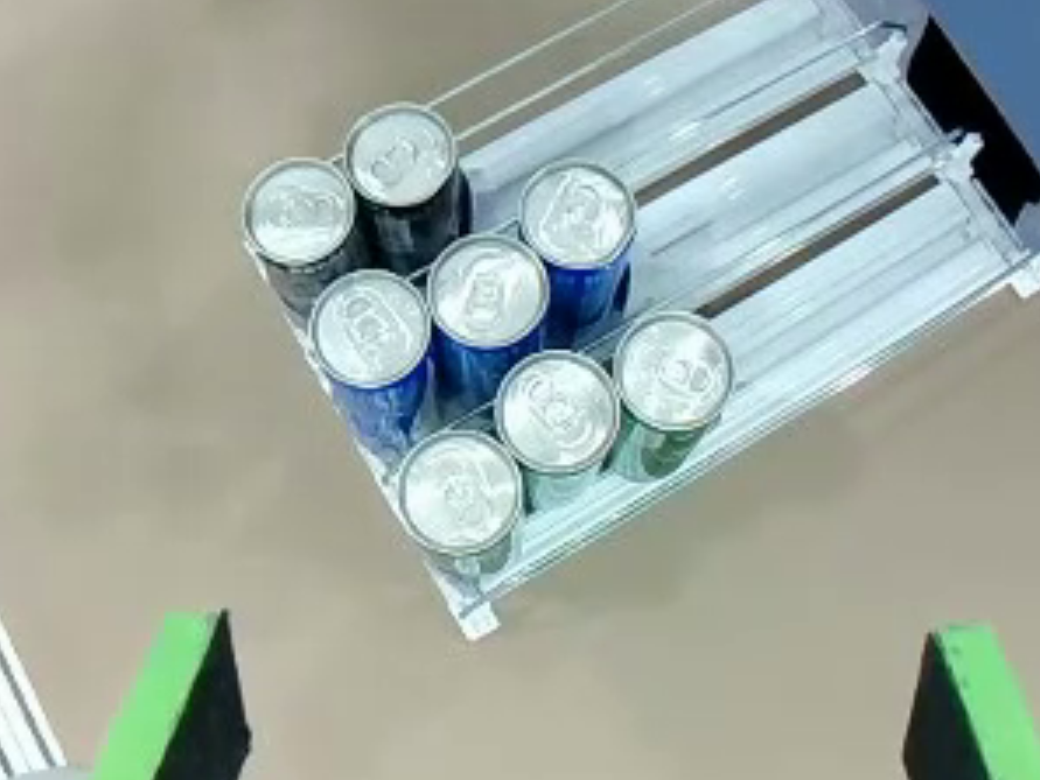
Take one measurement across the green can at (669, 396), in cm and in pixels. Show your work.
Actual size ≈ 4.4 cm
Edge pixels: (620, 395), (725, 399)
Size in the image = √((725 - 620)² + (399 - 395)²) = 105 px
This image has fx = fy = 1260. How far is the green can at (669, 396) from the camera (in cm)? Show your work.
Depth = focal length × actual size / size in the image = 1260 × 4.4 / 105 = 52.8 cm
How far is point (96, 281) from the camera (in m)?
0.68
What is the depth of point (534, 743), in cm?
60.9
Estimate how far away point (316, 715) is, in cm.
61.0
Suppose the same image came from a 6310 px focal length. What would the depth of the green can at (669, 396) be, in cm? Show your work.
Depth = focal length × actual size / size in the image = 6310 × 4.4 / 105 = 264.4 cm
